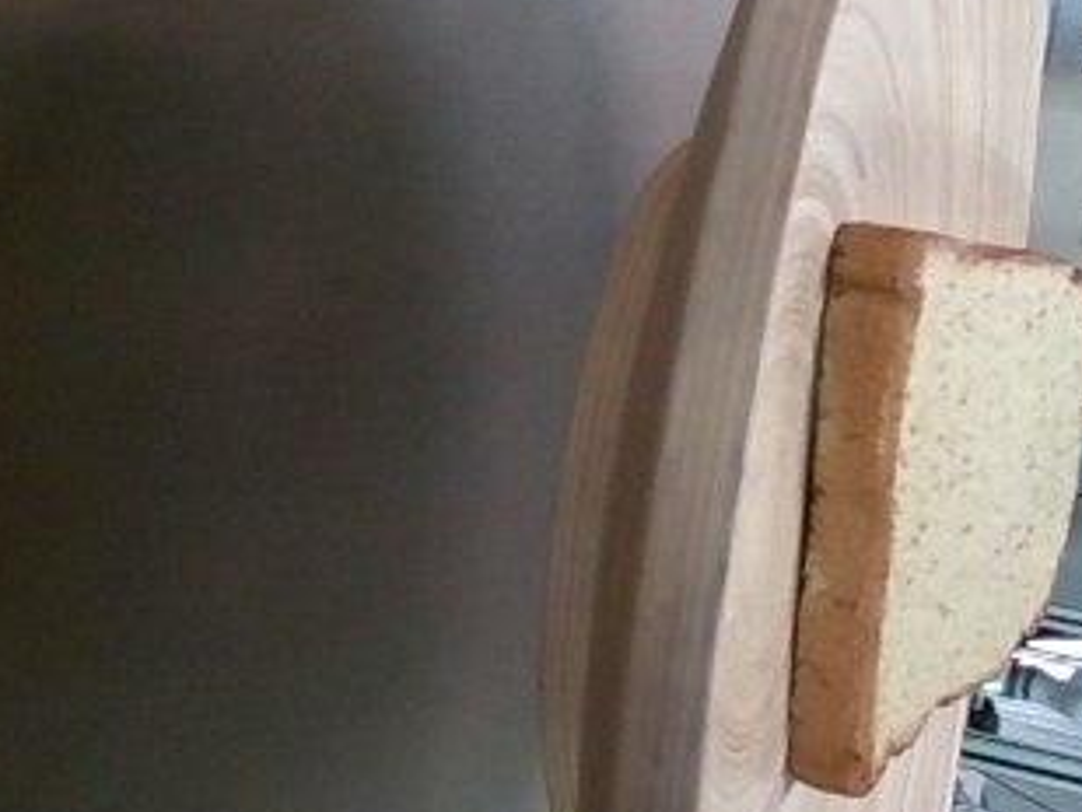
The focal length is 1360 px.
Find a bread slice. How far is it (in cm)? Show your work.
Location: (954, 355)
Endpoints: (923, 726), (966, 245)
Span in the image = √((966 − 923)² + (726 − 245)²) = 483 px
Physical span ≈ 7.7 cm
Distance from the camera = focal length × physical span / span in the image = 1360 × 7.7 / 483 = 21.7 cm
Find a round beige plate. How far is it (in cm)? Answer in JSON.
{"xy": [884, 50], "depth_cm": 20.7}
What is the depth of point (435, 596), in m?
0.310
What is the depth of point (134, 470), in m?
0.199
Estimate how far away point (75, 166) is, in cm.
17.6
